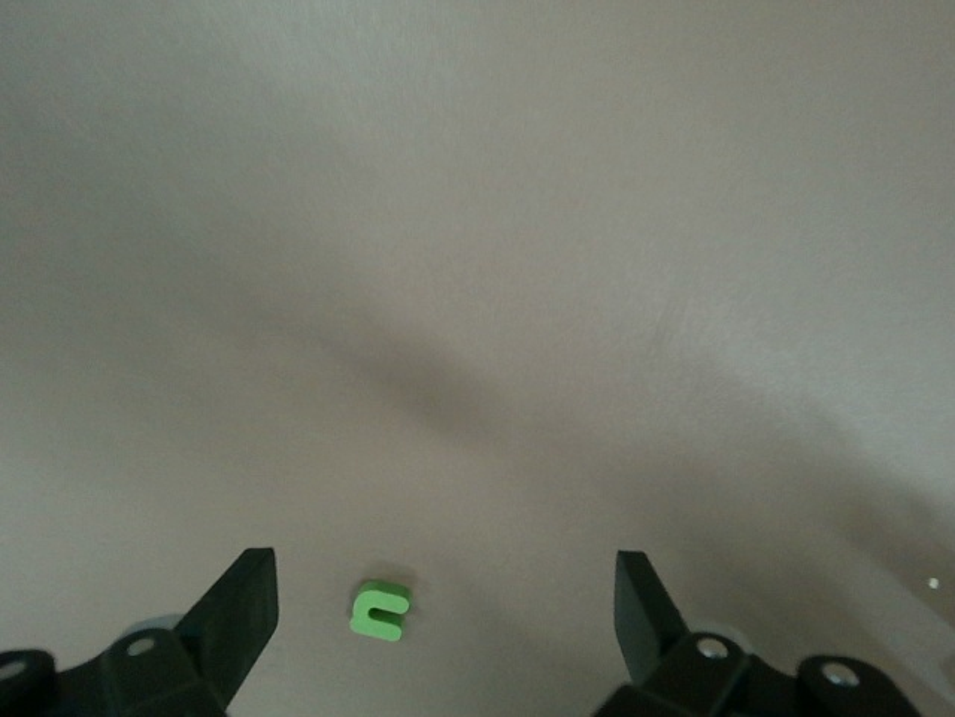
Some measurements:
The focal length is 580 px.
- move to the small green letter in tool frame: left by 34 mm, down by 50 mm and forward by 87 mm
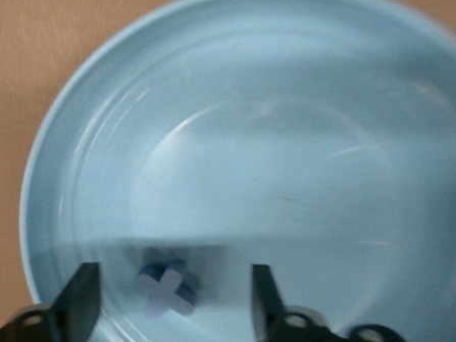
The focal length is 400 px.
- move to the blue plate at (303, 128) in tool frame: right by 54 mm, up by 70 mm and forward by 6 mm
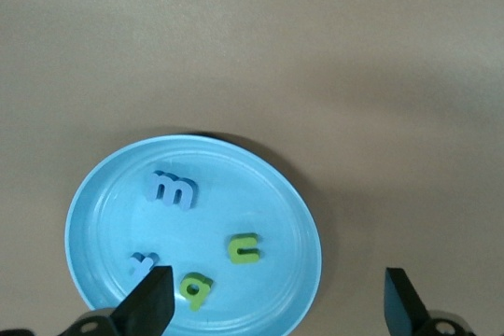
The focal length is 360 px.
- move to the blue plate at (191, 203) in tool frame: left by 77 mm, up by 10 mm and forward by 122 mm
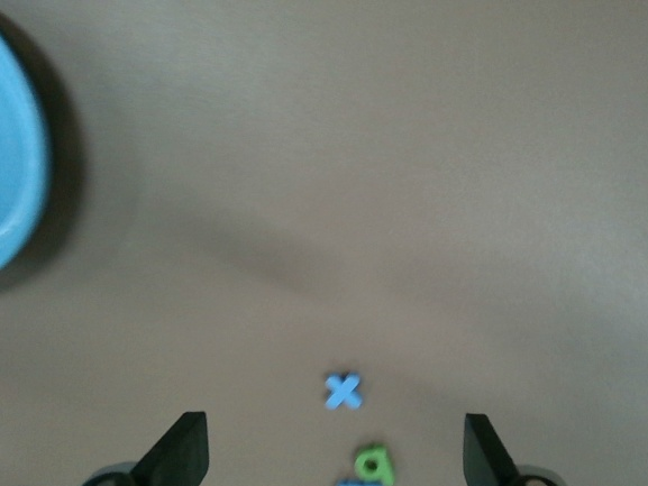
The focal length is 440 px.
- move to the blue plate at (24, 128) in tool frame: left by 195 mm, up by 141 mm and forward by 110 mm
